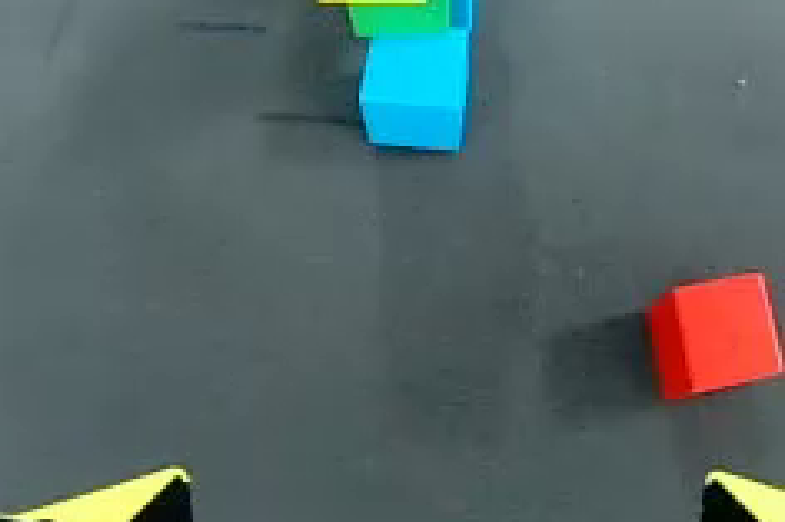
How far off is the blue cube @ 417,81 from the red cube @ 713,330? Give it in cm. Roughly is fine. approx. 11 cm
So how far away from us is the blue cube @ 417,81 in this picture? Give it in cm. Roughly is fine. approx. 21 cm
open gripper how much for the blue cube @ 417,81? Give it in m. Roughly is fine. approx. 0.03 m
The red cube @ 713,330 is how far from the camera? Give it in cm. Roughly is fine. approx. 19 cm
